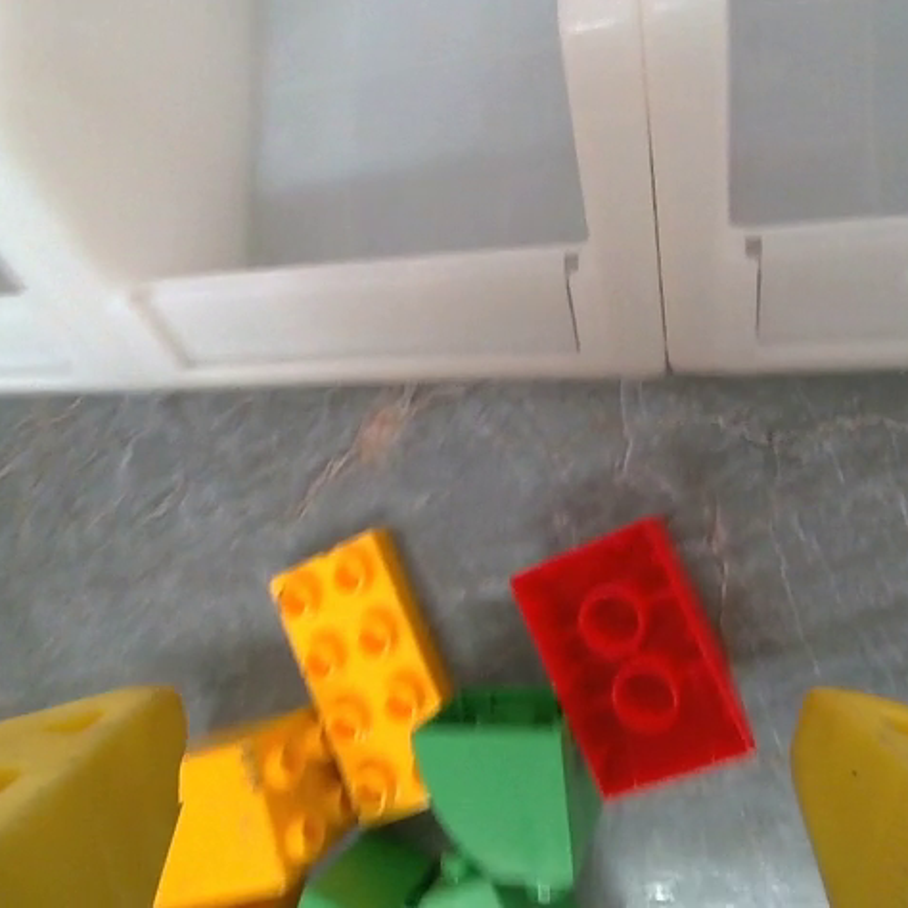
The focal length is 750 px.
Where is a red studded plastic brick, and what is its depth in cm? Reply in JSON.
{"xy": [636, 663], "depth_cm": 14.7}
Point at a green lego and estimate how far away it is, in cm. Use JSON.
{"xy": [508, 778], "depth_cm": 14.5}
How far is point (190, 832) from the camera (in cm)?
16.7
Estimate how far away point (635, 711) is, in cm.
14.7
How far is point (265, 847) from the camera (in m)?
0.161
